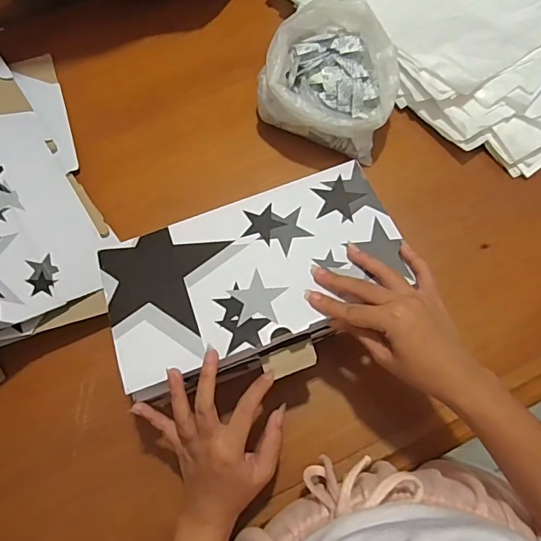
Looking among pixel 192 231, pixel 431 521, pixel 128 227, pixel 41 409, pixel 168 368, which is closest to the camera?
pixel 431 521

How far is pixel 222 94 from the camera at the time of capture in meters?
0.64

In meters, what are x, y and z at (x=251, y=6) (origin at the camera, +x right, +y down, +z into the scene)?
(-0.029, -0.396, 0.663)

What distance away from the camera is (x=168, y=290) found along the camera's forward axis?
1.462 feet

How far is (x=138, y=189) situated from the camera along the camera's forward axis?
60.9cm

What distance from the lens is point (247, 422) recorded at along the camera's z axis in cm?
41.7

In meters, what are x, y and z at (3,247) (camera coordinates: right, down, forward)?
(-0.286, -0.027, 0.492)

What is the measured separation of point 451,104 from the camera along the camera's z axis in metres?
0.57

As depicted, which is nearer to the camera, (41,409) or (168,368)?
(168,368)

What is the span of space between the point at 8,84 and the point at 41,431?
441mm

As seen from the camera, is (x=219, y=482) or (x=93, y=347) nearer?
(x=219, y=482)

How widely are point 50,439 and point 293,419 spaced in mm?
253

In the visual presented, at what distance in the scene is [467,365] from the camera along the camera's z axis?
0.38 metres

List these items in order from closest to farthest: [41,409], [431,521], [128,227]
1. [431,521]
2. [41,409]
3. [128,227]

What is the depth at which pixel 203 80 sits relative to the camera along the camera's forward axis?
0.65m

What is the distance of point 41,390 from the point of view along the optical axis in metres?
0.52

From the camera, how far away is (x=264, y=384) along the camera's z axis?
1.415 ft

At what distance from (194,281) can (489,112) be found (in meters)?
0.41

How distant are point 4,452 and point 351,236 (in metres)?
0.42

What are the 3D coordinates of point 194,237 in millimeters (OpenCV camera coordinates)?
(-77, -36, 466)

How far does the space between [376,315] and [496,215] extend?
0.908ft

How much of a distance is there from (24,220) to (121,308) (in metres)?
0.18

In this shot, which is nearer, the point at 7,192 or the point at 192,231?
the point at 192,231
